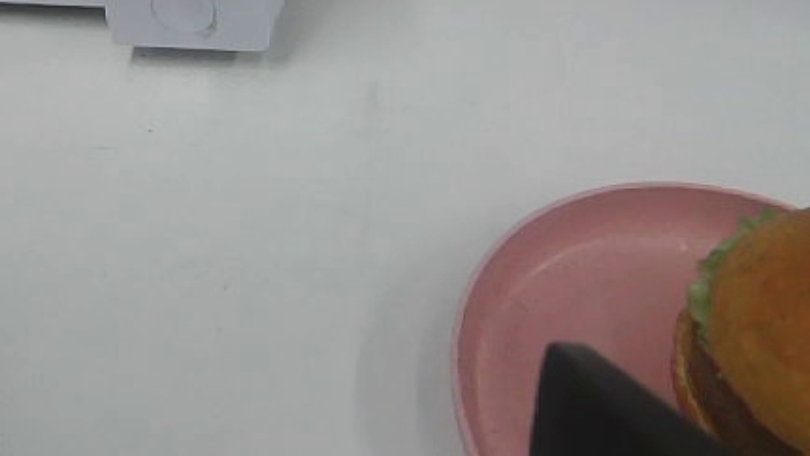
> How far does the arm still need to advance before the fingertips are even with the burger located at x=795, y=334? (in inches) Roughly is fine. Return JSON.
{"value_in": 6}
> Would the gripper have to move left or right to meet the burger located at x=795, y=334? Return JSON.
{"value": "right"}
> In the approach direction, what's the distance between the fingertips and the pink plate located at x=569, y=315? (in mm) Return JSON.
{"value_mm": 252}
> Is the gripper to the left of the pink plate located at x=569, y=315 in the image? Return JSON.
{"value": true}
